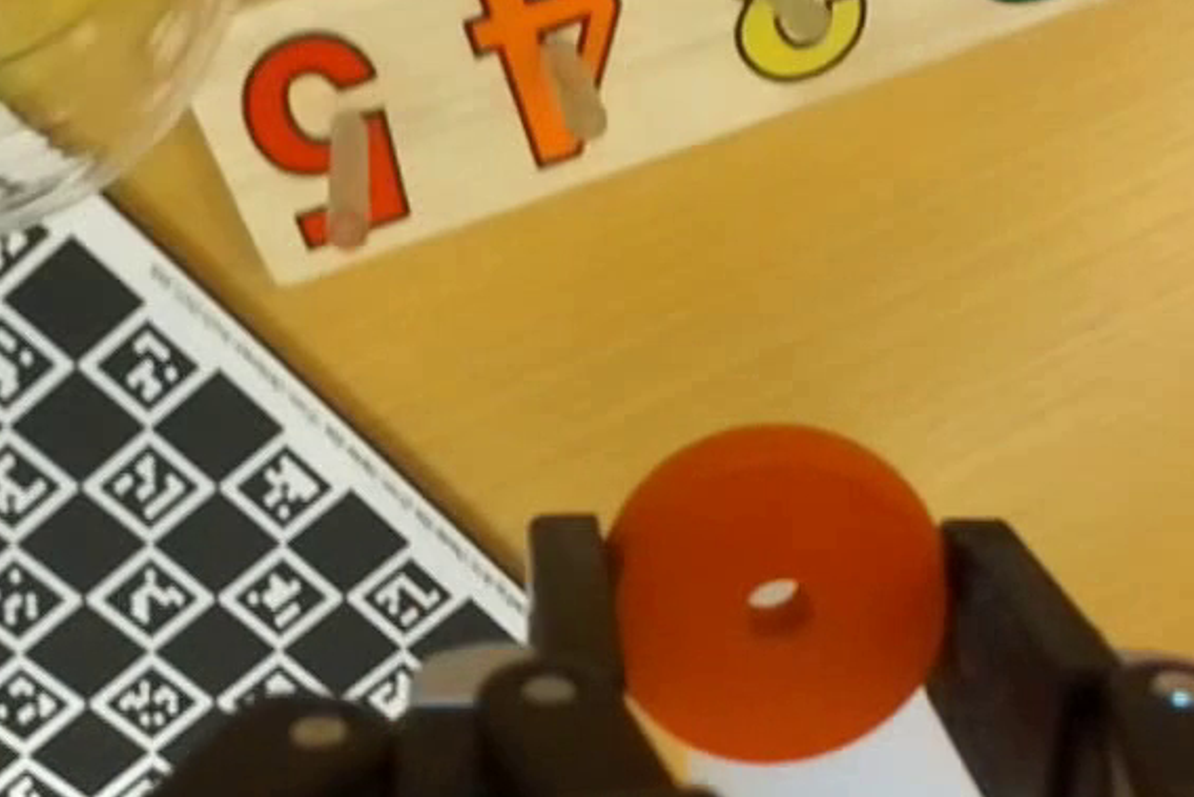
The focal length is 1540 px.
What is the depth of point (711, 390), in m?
0.339
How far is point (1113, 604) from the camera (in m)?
0.381
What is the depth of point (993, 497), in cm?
36.1
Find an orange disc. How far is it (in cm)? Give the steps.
Position in the image: (774, 530)
Edge pixels: (766, 428), (795, 759)
Apparent size = sqrt((795 - 766)^2 + (759 - 428)^2) = 332 px
True size: about 3.7 cm
Distance from the camera = focal length * true size / apparent size = 1540 * 3.7 / 332 = 17.2 cm
